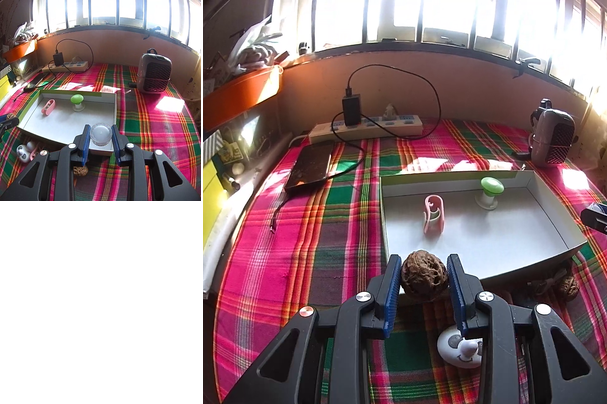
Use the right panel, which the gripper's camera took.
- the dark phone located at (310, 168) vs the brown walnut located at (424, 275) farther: dark phone
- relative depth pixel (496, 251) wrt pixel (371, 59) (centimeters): -19.0
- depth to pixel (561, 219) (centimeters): 20.1
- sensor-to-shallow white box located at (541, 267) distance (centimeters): 15.6
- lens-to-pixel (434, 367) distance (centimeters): 11.3
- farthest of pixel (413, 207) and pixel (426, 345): pixel (413, 207)
